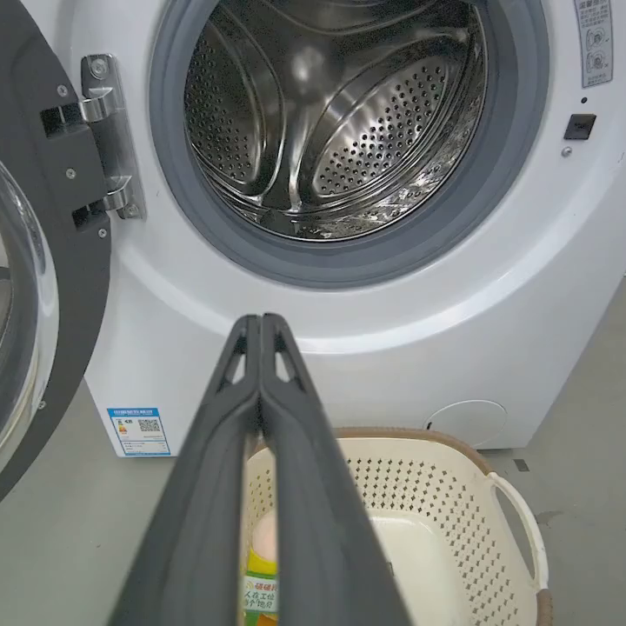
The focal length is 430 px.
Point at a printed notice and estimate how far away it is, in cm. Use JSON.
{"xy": [137, 422], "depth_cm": 57.3}
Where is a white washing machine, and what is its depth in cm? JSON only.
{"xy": [44, 181], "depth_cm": 29.9}
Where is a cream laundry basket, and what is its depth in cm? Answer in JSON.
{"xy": [427, 481], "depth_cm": 52.6}
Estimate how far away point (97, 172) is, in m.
0.339
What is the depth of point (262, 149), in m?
0.735
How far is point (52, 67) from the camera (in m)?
0.284
